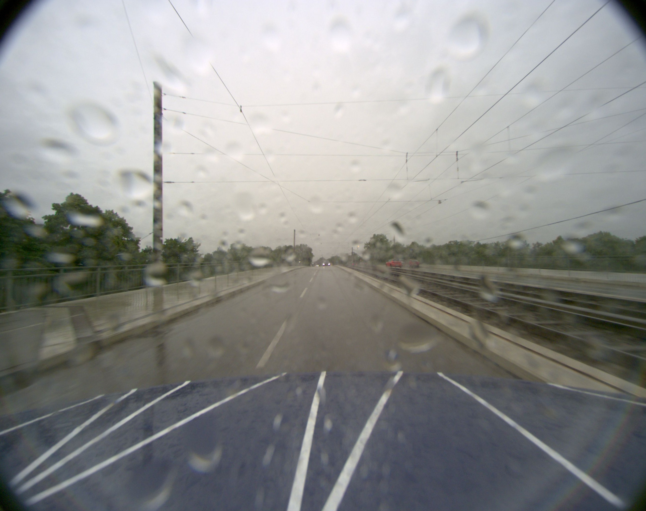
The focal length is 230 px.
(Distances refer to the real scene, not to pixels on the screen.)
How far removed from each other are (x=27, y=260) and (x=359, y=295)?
32888 mm

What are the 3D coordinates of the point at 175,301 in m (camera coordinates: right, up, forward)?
(-5.61, -1.64, 8.55)

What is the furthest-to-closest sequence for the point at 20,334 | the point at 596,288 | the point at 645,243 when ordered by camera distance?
the point at 645,243 → the point at 596,288 → the point at 20,334

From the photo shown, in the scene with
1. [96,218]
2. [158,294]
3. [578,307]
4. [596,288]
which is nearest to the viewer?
[578,307]

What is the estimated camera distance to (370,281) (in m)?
13.8

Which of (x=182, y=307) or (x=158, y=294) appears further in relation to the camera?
(x=158, y=294)

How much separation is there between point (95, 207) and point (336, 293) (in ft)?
132

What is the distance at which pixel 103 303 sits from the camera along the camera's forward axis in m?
8.44

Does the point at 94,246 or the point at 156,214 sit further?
the point at 94,246

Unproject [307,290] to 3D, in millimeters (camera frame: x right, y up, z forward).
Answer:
(-882, -1684, 11832)

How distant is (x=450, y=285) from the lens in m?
11.3

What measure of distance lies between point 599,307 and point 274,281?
15.6 m

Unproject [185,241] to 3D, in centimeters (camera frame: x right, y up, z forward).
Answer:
(-2955, 340, 4824)

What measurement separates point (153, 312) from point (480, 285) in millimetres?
14411

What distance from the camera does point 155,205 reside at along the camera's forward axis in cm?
1237

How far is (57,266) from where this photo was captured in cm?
2800

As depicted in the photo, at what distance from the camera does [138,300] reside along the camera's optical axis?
28.6 feet

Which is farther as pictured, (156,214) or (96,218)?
(96,218)

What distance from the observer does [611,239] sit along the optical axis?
6247cm

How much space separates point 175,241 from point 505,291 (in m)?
52.3

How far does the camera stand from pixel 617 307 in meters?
6.40

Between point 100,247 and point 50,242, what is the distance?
22.8ft

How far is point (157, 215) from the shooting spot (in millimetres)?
12428
